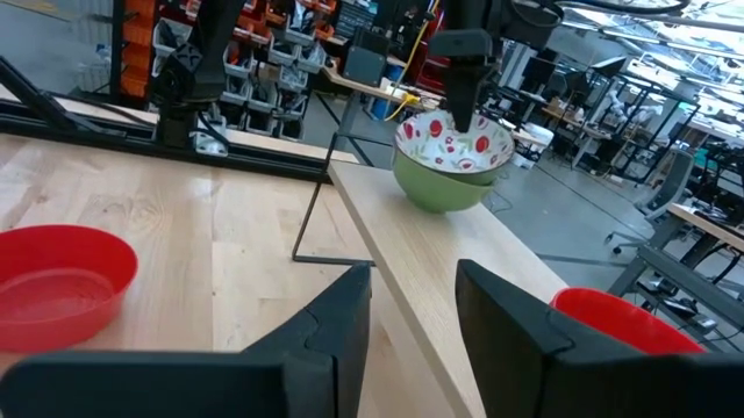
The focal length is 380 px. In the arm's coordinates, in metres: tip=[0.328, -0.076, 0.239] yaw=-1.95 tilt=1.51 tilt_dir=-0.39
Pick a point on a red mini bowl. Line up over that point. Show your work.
Red mini bowl: pixel (68, 265)
Going straight down, the gripper lands: below the image
Offset right in the image ≈ -0.247 m
Offset up in the image ≈ 0.204 m
Image right, in the arm's axes = (cos(yaw), sin(yaw)) = (cos(-1.95), sin(-1.95)) = (-0.370, -0.929)
Image up, in the arm's axes = (-sin(yaw), cos(yaw)) = (0.929, -0.370)
Move = offset right × image right + offset up × image up = -0.247 × (-0.370, -0.929) + 0.204 × (0.929, -0.370) = (0.281, 0.154) m
Target = tip + move = (0.328, -0.076) + (0.281, 0.154) = (0.609, 0.078) m
Length of the move = √(0.281² + 0.154²) = 0.320 m
Lined up before moving (within 0.02 m)? 0.320 ≥ 0.02, so no
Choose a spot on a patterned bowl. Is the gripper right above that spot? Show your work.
Patterned bowl: pixel (463, 155)
Going straight down, the gripper lands: below the image
Offset right in the image ≈ 0.101 m
Offset up in the image ≈ 0.324 m
Image right, in the arm's axes = (cos(yaw), sin(yaw)) = (cos(-1.95), sin(-1.95)) = (-0.370, -0.929)
Image up, in the arm's axes = (-sin(yaw), cos(yaw)) = (0.929, -0.370)
Move = offset right × image right + offset up × image up = 0.101 × (-0.370, -0.929) + 0.324 × (0.929, -0.370) = (0.264, -0.214) m
Target = tip + move = (0.328, -0.076) + (0.264, -0.214) = (0.592, -0.290) m
Length of the move = √(0.264² + (-0.214)²) = 0.340 m
Lined up (within 0.02 m)? 0.340 ≥ 0.02, so no
